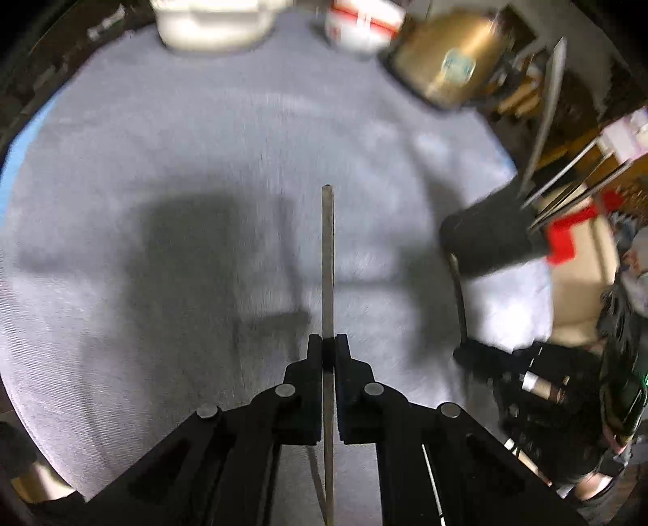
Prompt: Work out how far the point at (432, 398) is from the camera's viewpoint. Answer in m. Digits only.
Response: 0.234

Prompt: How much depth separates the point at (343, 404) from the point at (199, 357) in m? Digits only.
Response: 0.089

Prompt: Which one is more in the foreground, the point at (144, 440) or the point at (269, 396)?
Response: point at (269, 396)

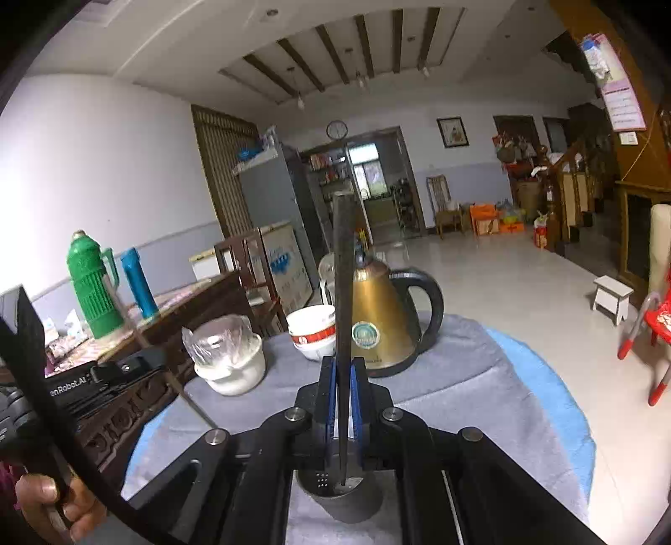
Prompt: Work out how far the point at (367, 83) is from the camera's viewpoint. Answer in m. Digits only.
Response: 2.956

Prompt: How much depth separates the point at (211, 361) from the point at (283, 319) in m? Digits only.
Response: 1.178

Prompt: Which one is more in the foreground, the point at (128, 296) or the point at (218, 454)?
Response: point at (218, 454)

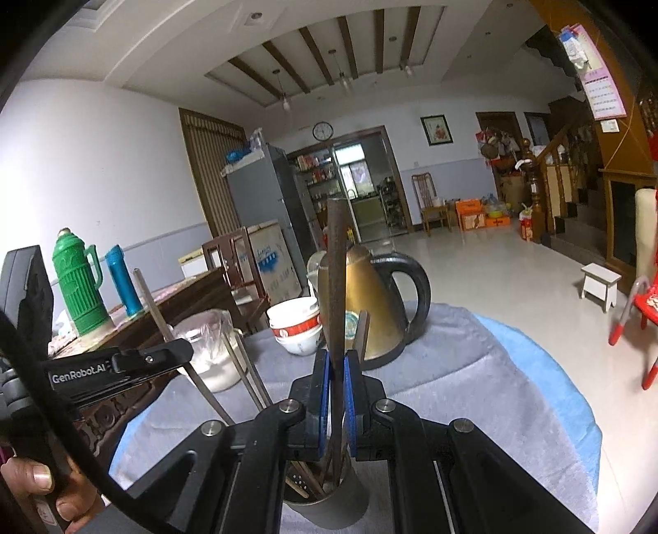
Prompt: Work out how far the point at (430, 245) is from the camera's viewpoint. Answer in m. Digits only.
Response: 3.299

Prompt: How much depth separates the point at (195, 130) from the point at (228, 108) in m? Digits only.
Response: 0.414

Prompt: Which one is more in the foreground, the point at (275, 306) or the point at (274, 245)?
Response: point at (275, 306)

